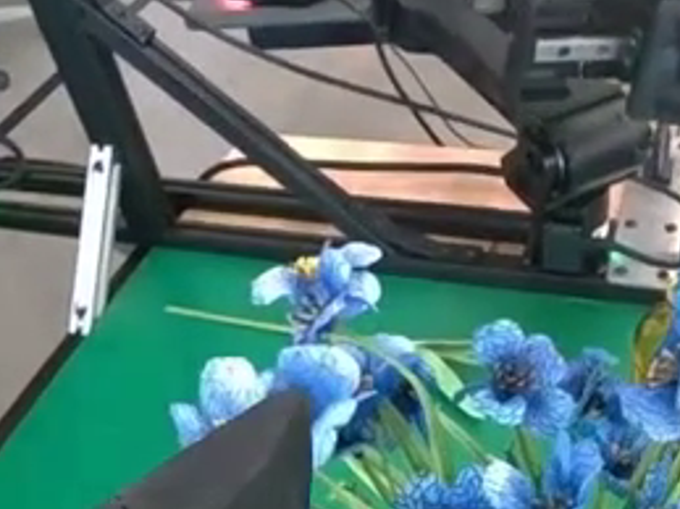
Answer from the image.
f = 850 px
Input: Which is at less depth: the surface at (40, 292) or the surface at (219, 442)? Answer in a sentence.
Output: Between the surface at (40, 292) and the surface at (219, 442), the one more in the foreground is the surface at (219, 442).
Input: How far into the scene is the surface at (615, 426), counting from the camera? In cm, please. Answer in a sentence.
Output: The distance between the lens and the surface at (615, 426) is 22.5 centimetres.
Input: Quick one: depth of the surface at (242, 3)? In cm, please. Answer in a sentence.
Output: The surface at (242, 3) has a depth from the camera of 97.0 centimetres.
